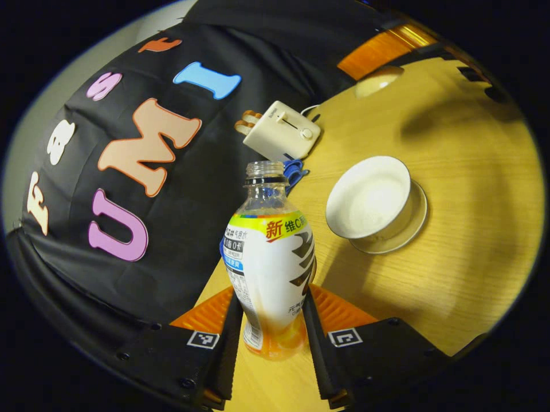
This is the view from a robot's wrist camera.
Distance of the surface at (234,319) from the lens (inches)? Looks like 3.4in.
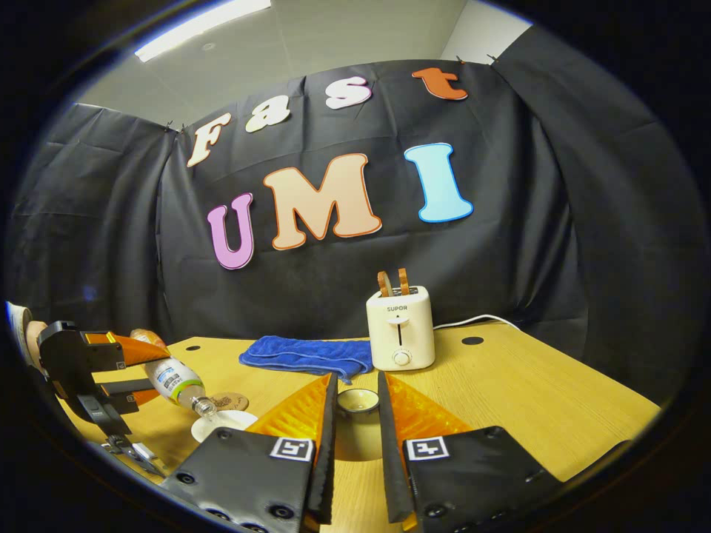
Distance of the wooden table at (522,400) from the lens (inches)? Looks like 8.8in.
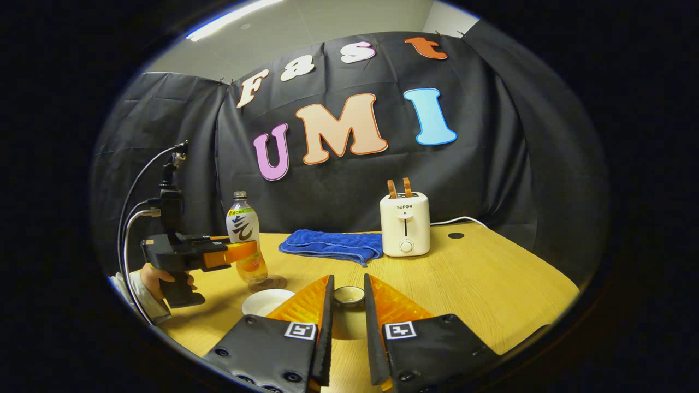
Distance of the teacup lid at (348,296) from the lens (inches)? Looks like 4.7in.
